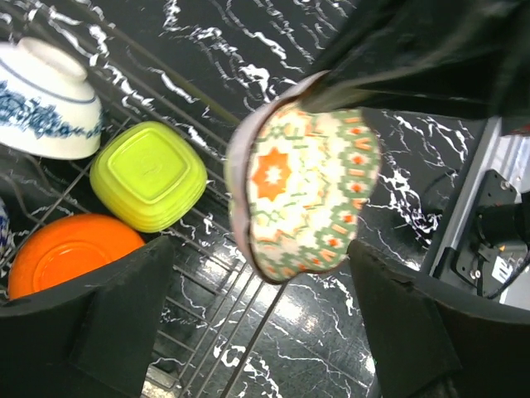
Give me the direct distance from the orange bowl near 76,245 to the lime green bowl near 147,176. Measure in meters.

0.081 meters.

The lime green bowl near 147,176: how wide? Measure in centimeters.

9.4 centimeters.

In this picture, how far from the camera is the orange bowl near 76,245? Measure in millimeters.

261 millimeters.

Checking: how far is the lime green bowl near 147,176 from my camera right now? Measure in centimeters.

29.3 centimeters.

